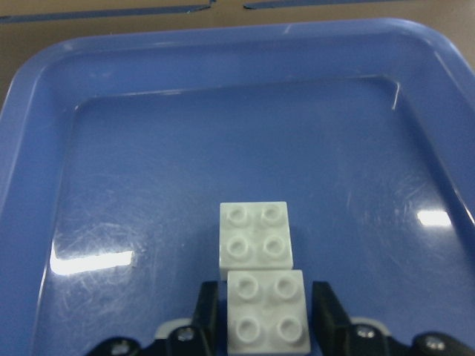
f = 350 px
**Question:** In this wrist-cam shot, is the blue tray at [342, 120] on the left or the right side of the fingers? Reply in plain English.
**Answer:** In this image, the blue tray at [342, 120] sits on the gripper's right.

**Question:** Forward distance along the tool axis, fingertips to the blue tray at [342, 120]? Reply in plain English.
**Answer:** The fingertips would come level with the blue tray at [342, 120] after a forward move of 6.9 cm.

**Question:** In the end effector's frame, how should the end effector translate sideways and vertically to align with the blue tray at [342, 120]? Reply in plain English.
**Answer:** Aligning the claw with the blue tray at [342, 120] in the end effector's frame takes 5.4 cm to the right and 8.7 cm up.

